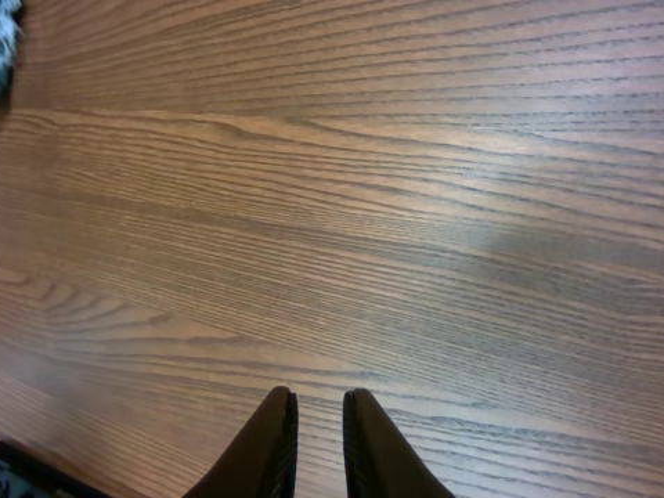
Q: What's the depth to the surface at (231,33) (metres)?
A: Roughly 0.312 metres from the viewpoint.
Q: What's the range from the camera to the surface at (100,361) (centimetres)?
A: Approximately 41.2 centimetres.
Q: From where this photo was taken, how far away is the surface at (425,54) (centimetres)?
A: 26.5 centimetres.
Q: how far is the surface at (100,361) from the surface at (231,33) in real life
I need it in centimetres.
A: It comes to 31.2 centimetres.
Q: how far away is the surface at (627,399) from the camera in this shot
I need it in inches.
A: Estimated at 9.9 inches.
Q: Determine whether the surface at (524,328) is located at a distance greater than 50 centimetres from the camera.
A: No
